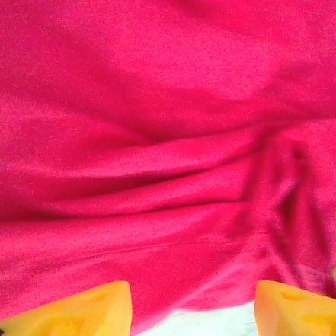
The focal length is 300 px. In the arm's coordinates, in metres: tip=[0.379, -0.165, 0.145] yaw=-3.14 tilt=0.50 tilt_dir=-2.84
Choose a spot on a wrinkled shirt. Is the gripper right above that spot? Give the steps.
Wrinkled shirt: at (179, 152)
Spot straight below the gripper: (108, 192)
Gap right in the picture: about 0.051 m
Gap up in the picture: about 0.020 m
Picture right, in the arm's axes = (cos(yaw), sin(yaw)) = (cos(-3.14), sin(-3.14)) = (-1.000, -0.002)
Picture up, in the arm's axes = (-sin(yaw), cos(yaw)) = (0.002, -1.000)
Move = gap right * picture right + gap up * picture up = 0.051 * (-1.000, -0.002) + 0.020 * (0.002, -1.000) = (-0.051, -0.020) m
Target = tip + move = (0.379, -0.165) + (-0.051, -0.020) = (0.328, -0.185) m
Length of the move = sqrt((-0.051)^2 + (-0.020)^2) = 0.055 m
Lined up (within 0.02 m)? 0.055 >= 0.02, so no
